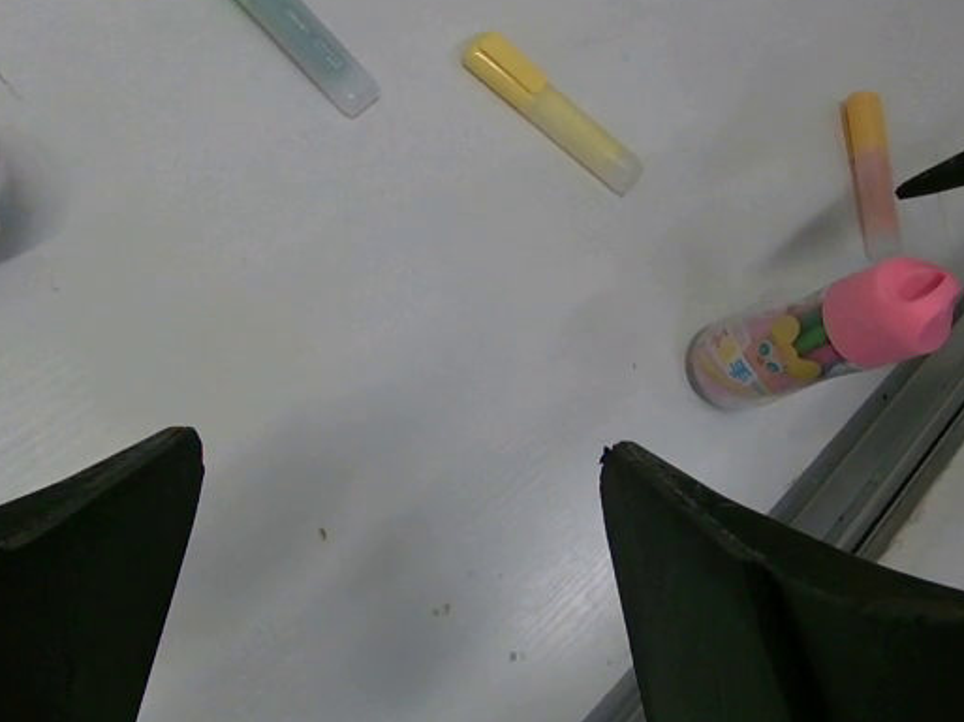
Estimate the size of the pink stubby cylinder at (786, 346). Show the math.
Real span ≈ 13.0 cm
Edge pixels: (691, 378), (958, 289)
Span in the image = √((958 - 691)² + (378 - 289)²) = 281 px
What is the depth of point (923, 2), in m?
0.57
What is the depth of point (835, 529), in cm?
42.9
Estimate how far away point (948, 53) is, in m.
0.56
